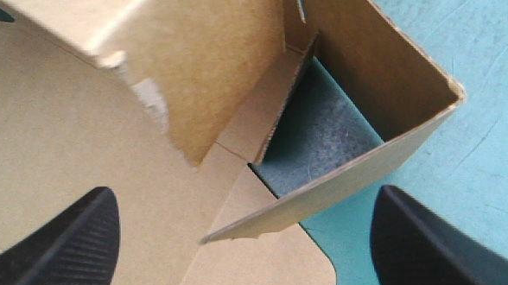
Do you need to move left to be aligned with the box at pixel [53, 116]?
yes
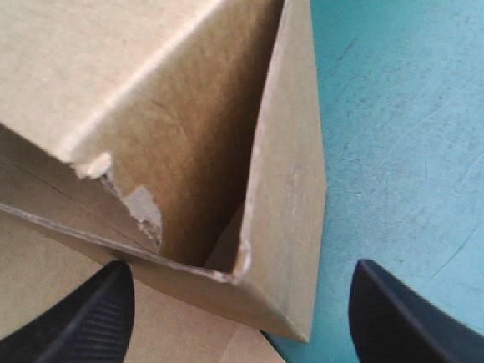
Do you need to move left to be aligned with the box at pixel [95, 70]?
yes
